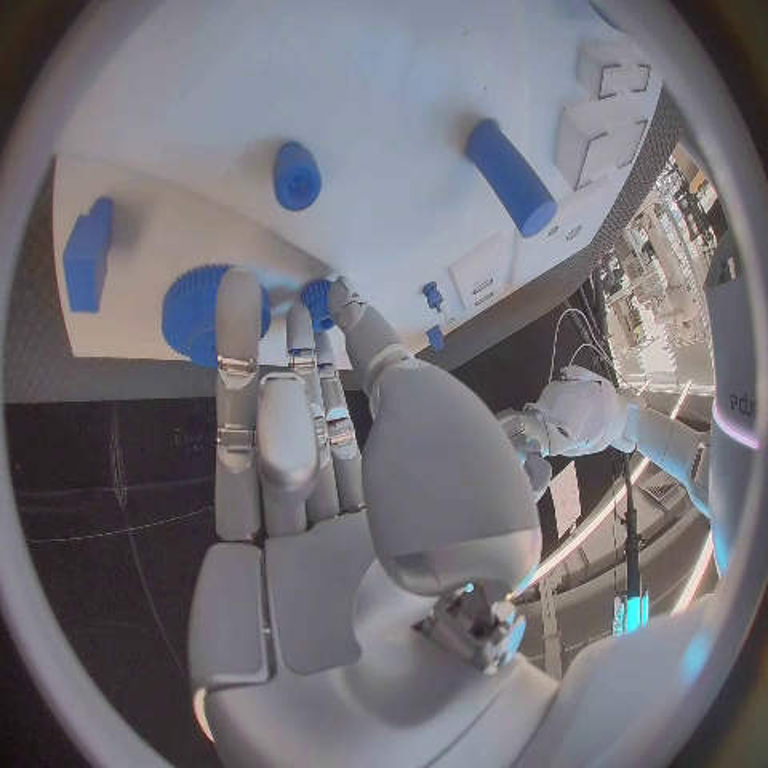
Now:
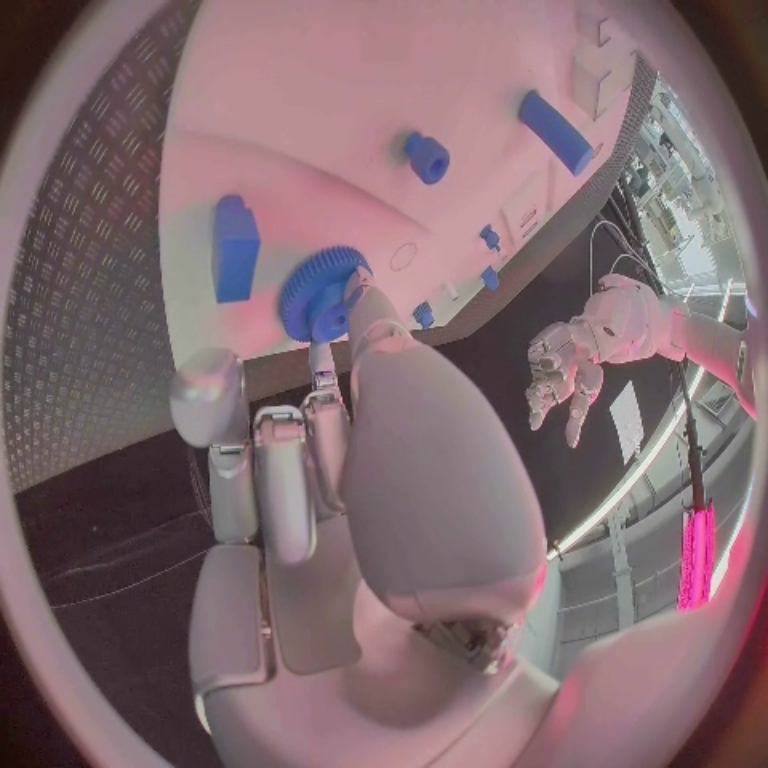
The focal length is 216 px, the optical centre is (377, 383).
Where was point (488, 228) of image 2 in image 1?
[432, 285]
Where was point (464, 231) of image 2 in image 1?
[401, 281]
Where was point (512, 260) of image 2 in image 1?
[462, 326]
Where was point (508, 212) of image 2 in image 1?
[457, 273]
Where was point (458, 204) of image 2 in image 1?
[383, 247]
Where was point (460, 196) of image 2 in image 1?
[384, 238]
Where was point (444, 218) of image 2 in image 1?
[363, 260]
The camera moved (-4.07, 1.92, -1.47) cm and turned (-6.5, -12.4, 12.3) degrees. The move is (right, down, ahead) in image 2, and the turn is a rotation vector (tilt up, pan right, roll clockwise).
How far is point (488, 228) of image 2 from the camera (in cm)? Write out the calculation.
In image 1: (432, 285)
Lens distortion: too large to triangulate
Estimated depth ≈ 16.7 cm
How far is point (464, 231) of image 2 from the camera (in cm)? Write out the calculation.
In image 1: (401, 281)
Lens distortion: too large to triangulate
Estimated depth ≈ 15.6 cm
